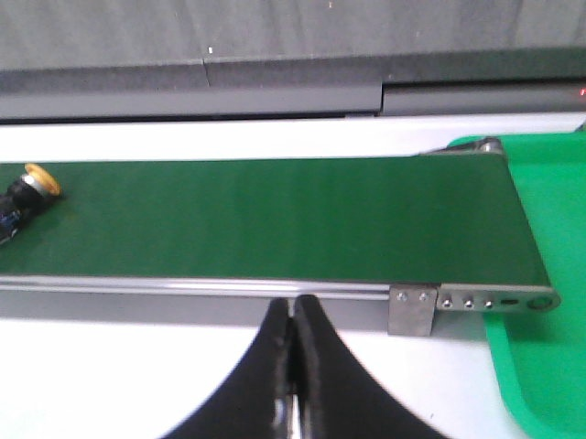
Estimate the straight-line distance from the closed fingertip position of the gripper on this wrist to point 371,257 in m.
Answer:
0.240

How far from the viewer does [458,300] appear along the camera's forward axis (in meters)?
0.330

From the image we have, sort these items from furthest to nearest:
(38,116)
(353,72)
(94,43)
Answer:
(38,116) > (94,43) > (353,72)

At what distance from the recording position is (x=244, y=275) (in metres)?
0.349

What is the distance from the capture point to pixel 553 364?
34.5 cm

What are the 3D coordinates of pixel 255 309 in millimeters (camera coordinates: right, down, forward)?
(-32, 92, 412)

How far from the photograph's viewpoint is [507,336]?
36.5 centimetres

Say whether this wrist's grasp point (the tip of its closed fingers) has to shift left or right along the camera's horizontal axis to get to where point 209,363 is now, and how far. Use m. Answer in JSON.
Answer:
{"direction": "left", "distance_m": 0.071}

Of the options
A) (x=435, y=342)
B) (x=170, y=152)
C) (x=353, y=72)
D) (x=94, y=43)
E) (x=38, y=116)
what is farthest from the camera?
(x=38, y=116)

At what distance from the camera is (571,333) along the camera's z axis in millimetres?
360

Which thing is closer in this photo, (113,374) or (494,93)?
(113,374)

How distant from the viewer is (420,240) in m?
0.356

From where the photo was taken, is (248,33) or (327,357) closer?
(327,357)

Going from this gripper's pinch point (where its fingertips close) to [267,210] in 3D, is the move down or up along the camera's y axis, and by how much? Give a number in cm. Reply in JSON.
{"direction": "up", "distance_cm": 3.0}

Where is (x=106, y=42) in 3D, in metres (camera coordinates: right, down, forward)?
(-0.251, -0.228, 0.623)

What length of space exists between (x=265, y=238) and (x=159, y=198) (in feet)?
0.381

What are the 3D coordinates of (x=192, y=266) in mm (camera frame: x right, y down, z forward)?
(-78, 46, 361)

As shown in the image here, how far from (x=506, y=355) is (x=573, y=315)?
0.089 m

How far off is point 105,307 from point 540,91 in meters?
0.549

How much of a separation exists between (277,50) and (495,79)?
267 millimetres

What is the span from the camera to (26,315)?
0.430m

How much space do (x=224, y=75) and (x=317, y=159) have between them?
206mm

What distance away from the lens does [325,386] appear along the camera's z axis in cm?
7.4

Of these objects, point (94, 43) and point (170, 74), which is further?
point (94, 43)

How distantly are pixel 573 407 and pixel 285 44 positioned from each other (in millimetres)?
474

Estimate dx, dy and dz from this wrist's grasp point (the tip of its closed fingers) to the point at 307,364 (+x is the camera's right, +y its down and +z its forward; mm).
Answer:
(0, -4, -34)

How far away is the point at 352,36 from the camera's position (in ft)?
1.857
